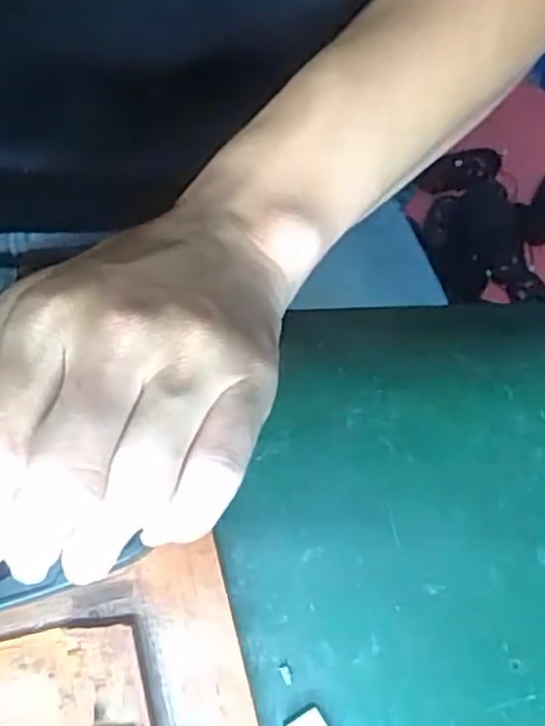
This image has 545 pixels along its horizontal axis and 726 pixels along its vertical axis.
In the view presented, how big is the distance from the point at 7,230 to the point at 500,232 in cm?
80.5

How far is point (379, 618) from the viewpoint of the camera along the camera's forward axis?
0.239 metres

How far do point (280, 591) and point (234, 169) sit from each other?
0.463ft

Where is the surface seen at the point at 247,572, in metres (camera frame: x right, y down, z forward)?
(-0.008, 0.068, 0.240)

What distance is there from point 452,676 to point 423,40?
0.207 metres

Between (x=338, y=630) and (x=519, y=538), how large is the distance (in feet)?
0.217

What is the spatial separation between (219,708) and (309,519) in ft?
0.212

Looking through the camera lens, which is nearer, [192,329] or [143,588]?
[192,329]

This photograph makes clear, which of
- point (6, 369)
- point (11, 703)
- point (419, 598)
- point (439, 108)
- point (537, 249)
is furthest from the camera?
point (537, 249)

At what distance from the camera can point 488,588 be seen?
24.3 centimetres

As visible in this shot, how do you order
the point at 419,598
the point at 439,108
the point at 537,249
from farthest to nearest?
the point at 537,249
the point at 439,108
the point at 419,598

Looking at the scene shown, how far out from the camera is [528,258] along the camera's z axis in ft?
3.450

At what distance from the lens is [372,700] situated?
9.13 inches

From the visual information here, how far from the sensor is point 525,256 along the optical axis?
3.450ft

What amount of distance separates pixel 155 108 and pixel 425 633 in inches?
10.20

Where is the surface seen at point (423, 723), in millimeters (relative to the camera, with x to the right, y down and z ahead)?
(46, 111, 231)

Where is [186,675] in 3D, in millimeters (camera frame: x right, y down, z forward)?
(-26, 93, 219)

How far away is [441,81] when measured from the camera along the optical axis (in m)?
0.267

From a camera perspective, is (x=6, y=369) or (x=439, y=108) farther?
(x=439, y=108)

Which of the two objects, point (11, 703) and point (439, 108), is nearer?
point (11, 703)

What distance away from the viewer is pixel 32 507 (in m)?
0.192

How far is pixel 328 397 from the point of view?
10.23 inches

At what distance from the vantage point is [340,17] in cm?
30.3
